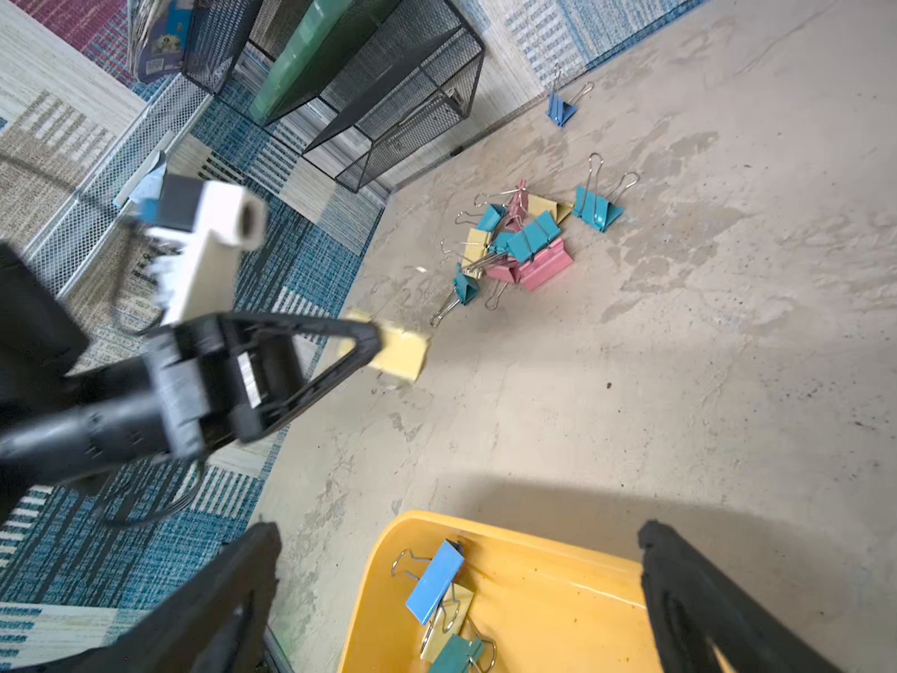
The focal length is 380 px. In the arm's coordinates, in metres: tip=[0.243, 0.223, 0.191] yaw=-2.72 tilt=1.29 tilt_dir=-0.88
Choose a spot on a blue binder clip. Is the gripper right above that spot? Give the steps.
Blue binder clip: at (594, 206)
Going straight down, the gripper lands at: (698, 624)
Gap right in the image ≈ 0.031 m, after correcting for the viewing angle (in raw pixels, the point is left of the landing spot)
Gap up in the image ≈ 0.292 m
Image right, in the arm's axes = (cos(yaw), sin(yaw)) = (cos(-2.72), sin(-2.72)) = (-0.912, -0.409)
Image up, in the arm's axes = (-sin(yaw), cos(yaw)) = (0.409, -0.912)
Move = gap right × image right + gap up × image up = 0.031 × (-0.912, -0.409) + 0.292 × (0.409, -0.912) = (0.091, -0.279) m
Goal = tip + move = (0.243, 0.223) + (0.091, -0.279) = (0.334, -0.056) m
Length of the move = √(0.091² + (-0.279)²) = 0.293 m
Lined up (within 0.02 m)? 0.293 ≥ 0.02, so no
